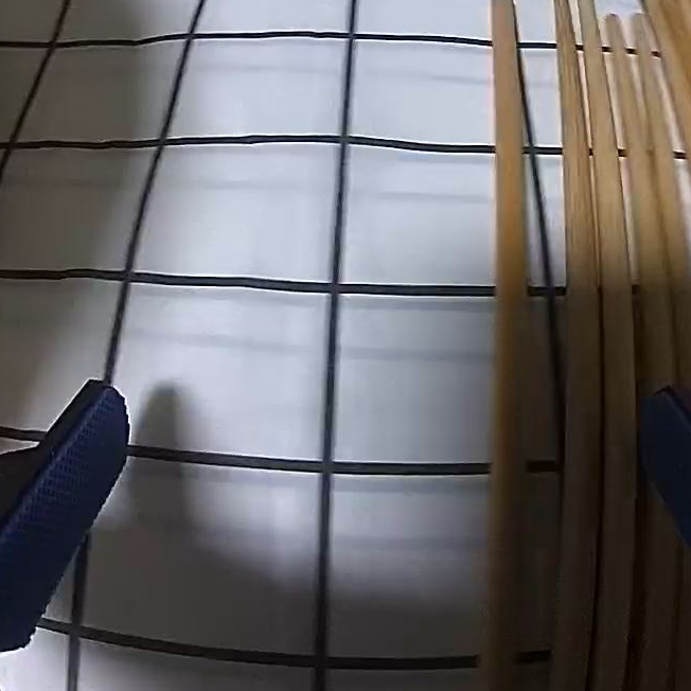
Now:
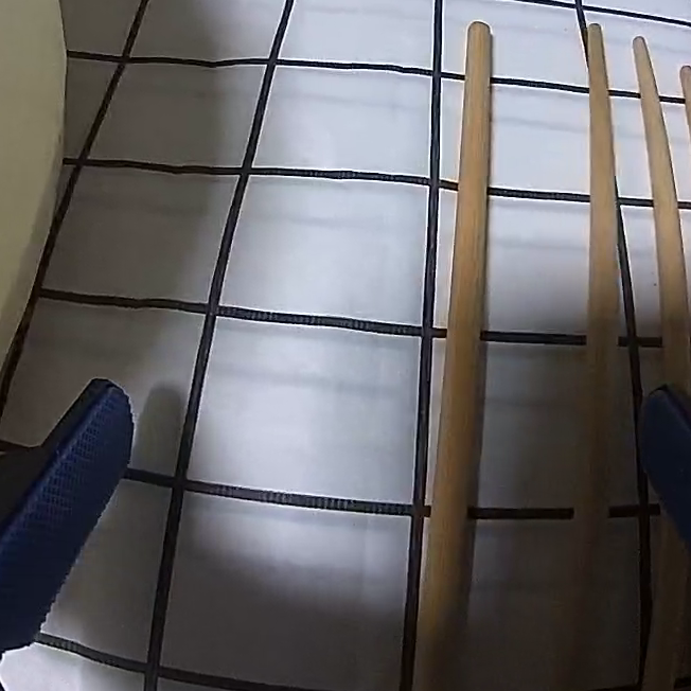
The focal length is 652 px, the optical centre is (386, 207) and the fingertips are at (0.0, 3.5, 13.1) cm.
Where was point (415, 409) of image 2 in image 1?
[322, 365]
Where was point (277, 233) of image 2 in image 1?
[189, 200]
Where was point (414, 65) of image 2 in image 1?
[329, 29]
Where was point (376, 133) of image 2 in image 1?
[289, 97]
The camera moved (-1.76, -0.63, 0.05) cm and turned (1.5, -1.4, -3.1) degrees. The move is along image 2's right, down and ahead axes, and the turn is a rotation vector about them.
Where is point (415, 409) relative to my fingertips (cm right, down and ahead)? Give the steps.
Match in image 1: (322, 365)
Lens distortion: small
Corrected for the turn = (322, 365) rotated by (-1.5, 1.4, 3.1) degrees = (329, 380)
Disparity in x = 329 - 415 = -86 px
Pixels from centre = 329 - 386 = -57 px
Depth = (focal length * move right - pixels from centre * move ahead) / disparity = (652 * (-1.76) - (-57) * 0.05) / (-86) = (-1147.52 - (-2.85)) / (-86) = -1144.67 / (-86) = 13.3 cm
Right of the camera = (x - centre x) * depth / focal length = (415 - 386) * 13.3 / 652 = 0.6 cm
Down from the camera = (y - centre y) * depth / focal length = (409 - 207) * 13.3 / 652 = 4.1 cm
From the fingertips = (right, down, depth) - fingertips = (0.6, 4.1, 13.3) - (0.0, 3.5, 13.1) = (0.6, 0.6, 0.2) cm
Between the fingers? yes
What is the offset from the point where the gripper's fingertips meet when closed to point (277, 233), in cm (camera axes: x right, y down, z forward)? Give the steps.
Match in image 1: (189, 200)
Lens distortion: small
Corrected for the turn = (189, 200) rotated by (-1.5, 1.4, 3.1) degrees = (206, 207)
Disparity in x = 206 - 277 = -71 px
Pixels from centre = 206 - 386 = -180 px
Depth = (focal length * move right - pixels from centre * move ahead) / disparity = (652 * (-1.76) - (-180) * 0.05) / (-71) = (-1147.52 - (-9)) / (-71) = -1138.52 / (-71) = 16.0 cm
Right of the camera = (x - centre x) * depth / focal length = (277 - 386) * 16.0 / 652 = -2.7 cm
Down from the camera = (y - centre y) * depth / focal length = (233 - 207) * 16.0 / 652 = 0.6 cm
From the fingertips = (right, down, depth) - fingertips = (-2.7, 0.6, 16.0) - (0.0, 3.5, 13.1) = (-2.7, -2.9, 2.9) cm
Between the fingers? no
